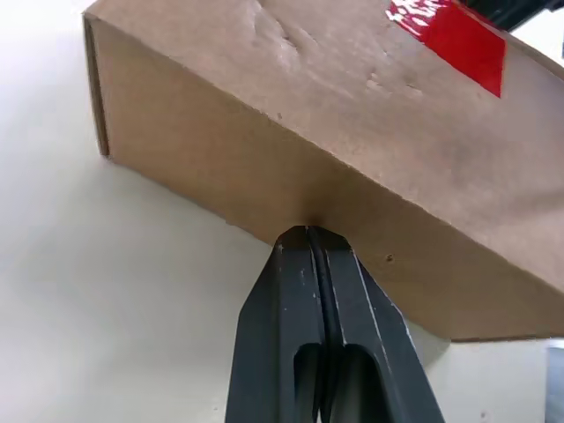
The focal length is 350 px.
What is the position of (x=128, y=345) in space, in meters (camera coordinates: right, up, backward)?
(-0.043, -0.038, -0.096)

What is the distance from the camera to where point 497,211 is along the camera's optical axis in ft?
0.285

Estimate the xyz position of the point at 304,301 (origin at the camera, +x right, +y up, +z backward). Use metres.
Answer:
(0.004, -0.016, -0.062)

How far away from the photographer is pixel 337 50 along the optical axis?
8.9 cm

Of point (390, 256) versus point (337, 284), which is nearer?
point (337, 284)

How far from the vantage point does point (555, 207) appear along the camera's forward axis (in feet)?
0.310

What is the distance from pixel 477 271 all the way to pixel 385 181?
38mm

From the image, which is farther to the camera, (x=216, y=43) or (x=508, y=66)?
(x=508, y=66)

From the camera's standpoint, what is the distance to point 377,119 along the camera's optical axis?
0.085 meters

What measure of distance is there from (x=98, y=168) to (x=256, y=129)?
65 mm

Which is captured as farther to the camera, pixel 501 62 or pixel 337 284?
pixel 501 62

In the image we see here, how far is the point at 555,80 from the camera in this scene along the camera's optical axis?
0.123m

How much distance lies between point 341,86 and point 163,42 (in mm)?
42

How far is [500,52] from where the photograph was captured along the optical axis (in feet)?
0.385

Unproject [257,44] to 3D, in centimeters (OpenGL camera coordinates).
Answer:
(-0.5, 3.9, -7.9)

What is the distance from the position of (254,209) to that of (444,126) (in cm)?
5.8

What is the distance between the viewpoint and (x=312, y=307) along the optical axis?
0.061 m

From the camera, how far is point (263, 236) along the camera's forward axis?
11.8 cm

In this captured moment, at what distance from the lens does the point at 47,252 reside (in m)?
0.100

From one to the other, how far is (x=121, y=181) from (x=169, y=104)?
0.045 meters

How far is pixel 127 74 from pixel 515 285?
10.9 centimetres
